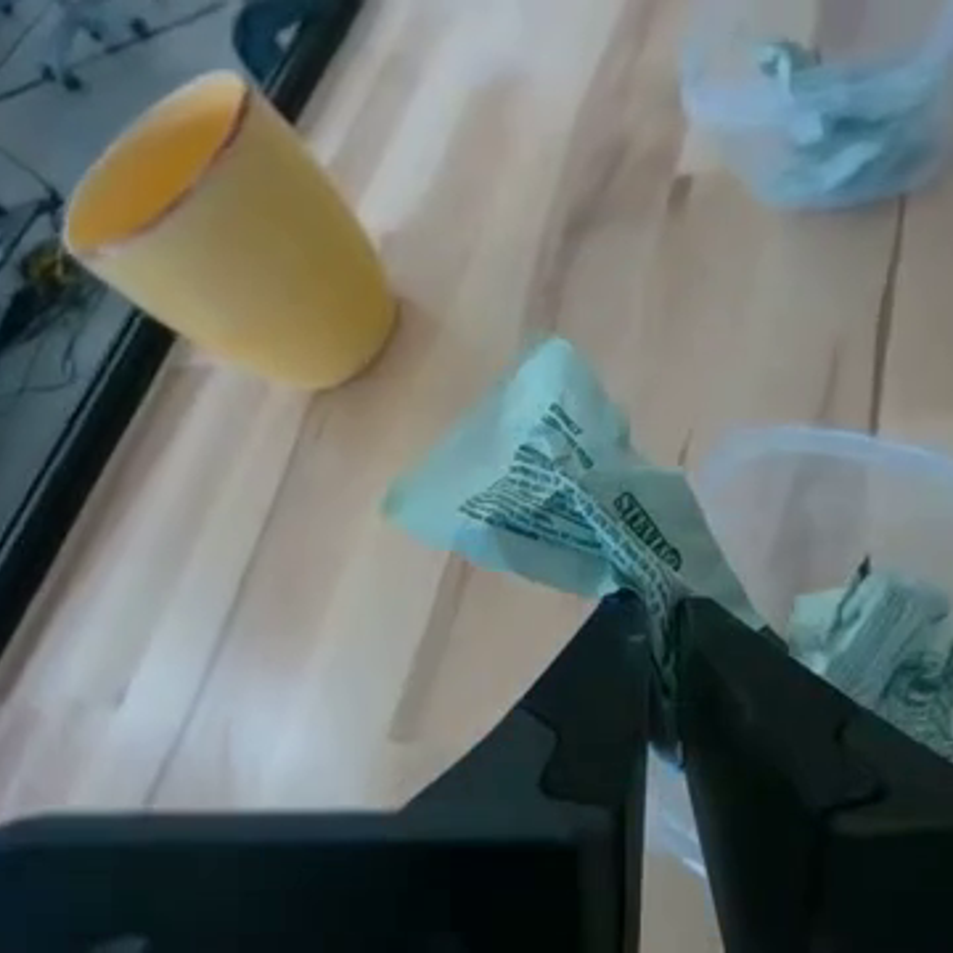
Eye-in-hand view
For a 100 mm opening, is the orange cup narrow enough?
A) Yes B) No
Answer:
A
Along its longest axis, how long is the orange cup?
A) 124 mm B) 183 mm
Answer:
A
camera to the small pale green wrinkly packet located at (533, 493) distance pls
A) 73 mm B) 116 mm
Answer:
B
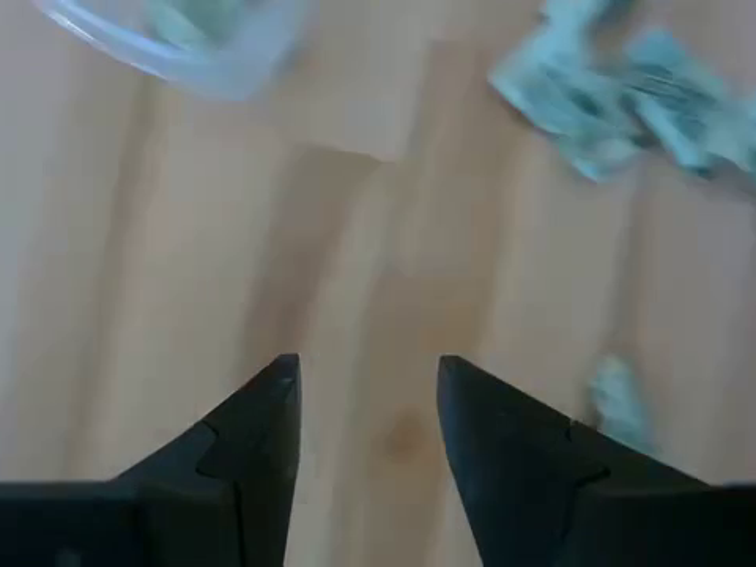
For a 60 mm opening, is the pale green packet located at (678, 95) narrow enough?
A) Yes B) No
Answer:
A
Along its longest axis, how long is the pale green packet located at (678, 95)?
A) 65 mm B) 46 mm
Answer:
B
camera to the pale green packet located at (678, 95) distance pls
A) 111 mm B) 289 mm C) 179 mm D) 69 mm
Answer:
C
